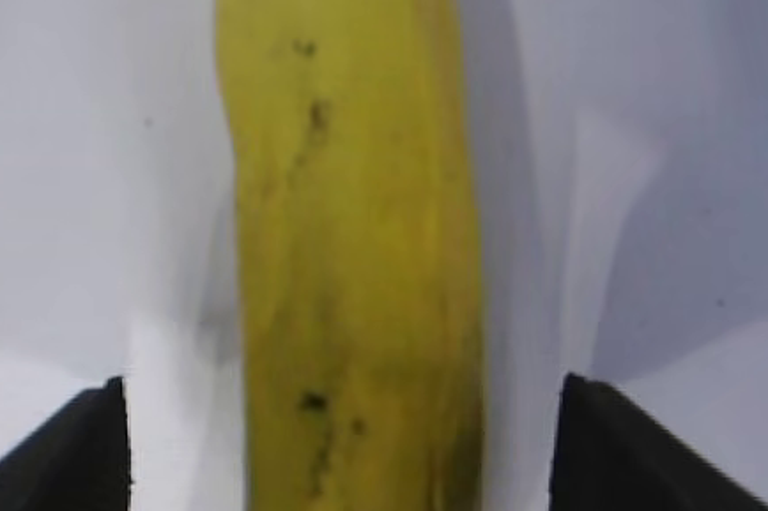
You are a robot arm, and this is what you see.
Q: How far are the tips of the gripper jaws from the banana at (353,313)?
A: 2.4 cm
